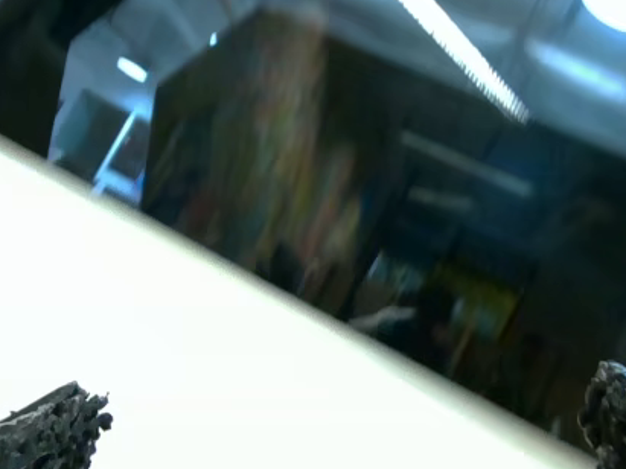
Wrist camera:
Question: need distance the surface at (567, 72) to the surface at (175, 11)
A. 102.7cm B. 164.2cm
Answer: B. 164.2cm

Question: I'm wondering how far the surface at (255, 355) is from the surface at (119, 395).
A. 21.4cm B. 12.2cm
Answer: A. 21.4cm

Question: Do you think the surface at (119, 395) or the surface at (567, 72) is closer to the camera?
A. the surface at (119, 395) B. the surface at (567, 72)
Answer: A. the surface at (119, 395)

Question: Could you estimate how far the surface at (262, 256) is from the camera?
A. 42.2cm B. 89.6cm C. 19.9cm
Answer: B. 89.6cm

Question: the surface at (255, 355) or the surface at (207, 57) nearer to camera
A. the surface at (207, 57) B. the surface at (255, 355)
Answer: B. the surface at (255, 355)

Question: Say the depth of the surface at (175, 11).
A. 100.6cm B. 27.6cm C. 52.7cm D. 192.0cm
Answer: A. 100.6cm

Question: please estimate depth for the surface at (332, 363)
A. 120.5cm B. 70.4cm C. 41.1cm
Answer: B. 70.4cm

